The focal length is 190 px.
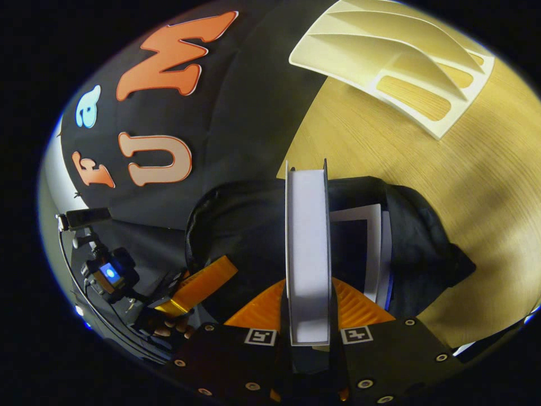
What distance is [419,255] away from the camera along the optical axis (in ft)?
0.464

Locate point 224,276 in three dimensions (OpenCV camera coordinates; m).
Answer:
(-0.049, 0.082, 0.166)

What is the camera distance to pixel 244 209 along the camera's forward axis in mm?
189

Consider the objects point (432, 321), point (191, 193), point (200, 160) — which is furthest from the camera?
point (191, 193)

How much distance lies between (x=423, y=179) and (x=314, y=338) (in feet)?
0.767

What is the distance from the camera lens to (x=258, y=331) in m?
0.064

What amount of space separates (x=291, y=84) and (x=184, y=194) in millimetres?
662

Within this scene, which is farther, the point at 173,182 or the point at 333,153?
the point at 173,182

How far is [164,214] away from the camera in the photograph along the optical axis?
2.806ft

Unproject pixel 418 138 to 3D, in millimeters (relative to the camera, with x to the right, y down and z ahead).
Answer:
(194, -104, 171)

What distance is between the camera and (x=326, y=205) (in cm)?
13.6

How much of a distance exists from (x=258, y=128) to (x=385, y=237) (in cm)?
55.2

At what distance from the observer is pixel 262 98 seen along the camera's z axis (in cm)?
47.3

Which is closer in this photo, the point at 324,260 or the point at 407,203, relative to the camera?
the point at 324,260

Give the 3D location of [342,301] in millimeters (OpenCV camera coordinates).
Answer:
(43, 72, 94)

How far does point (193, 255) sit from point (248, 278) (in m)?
0.063

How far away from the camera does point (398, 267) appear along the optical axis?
161mm

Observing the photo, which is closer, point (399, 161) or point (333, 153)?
point (399, 161)

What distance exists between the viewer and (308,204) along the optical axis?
141 millimetres

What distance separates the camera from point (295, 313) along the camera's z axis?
110 mm

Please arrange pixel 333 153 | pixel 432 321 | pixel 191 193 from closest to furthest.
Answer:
pixel 432 321, pixel 333 153, pixel 191 193

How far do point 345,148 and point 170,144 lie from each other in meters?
0.556

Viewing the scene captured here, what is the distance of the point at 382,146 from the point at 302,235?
0.231 m
